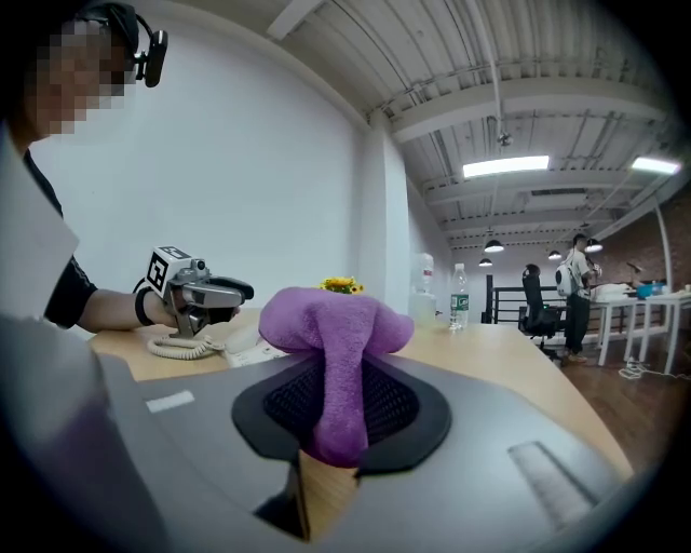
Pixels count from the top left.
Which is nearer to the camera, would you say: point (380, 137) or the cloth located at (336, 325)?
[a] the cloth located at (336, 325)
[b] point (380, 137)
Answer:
a
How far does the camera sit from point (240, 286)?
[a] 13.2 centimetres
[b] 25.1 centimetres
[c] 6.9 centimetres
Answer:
b
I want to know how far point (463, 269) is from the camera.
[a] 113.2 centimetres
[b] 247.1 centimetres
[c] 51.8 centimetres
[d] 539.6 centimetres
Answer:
c
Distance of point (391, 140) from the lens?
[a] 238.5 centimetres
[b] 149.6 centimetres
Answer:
b
